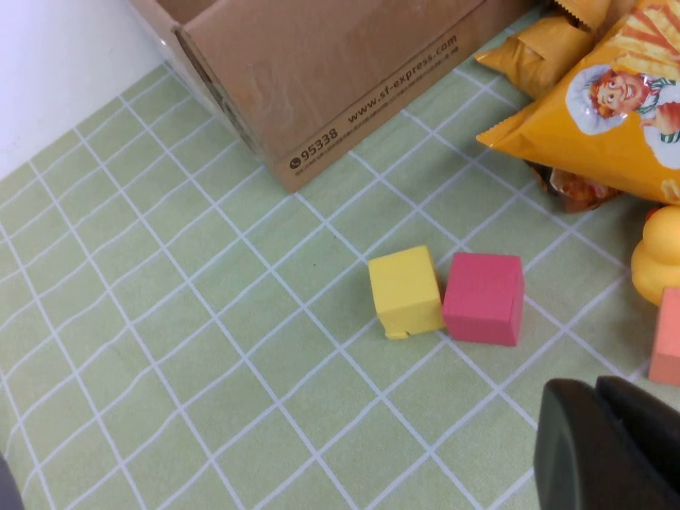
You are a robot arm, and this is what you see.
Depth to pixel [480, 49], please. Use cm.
In camera coordinates, pixel [480, 49] has a depth of 46.3 centimetres.

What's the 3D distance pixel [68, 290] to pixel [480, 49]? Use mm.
The distance separating pixel [68, 290] and pixel [480, 49] is roughly 347 millimetres.

